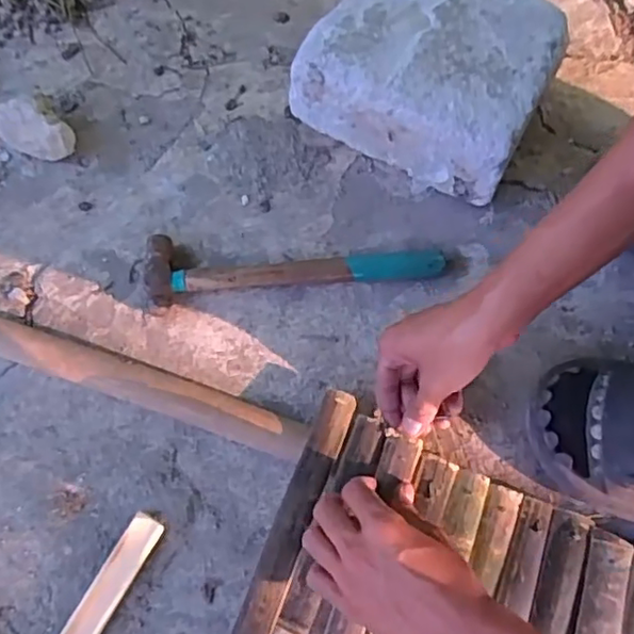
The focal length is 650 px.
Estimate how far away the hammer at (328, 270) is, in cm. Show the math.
Edge pixels: (142, 270), (450, 270)
Actual size parallel to the image plane ≈ 29.2 cm
Apparent size = 450 − 142 = 308 px
Depth = focal length × actual size ÷ apparent size = 650 × 29.2 ÷ 308 = 61.6 cm
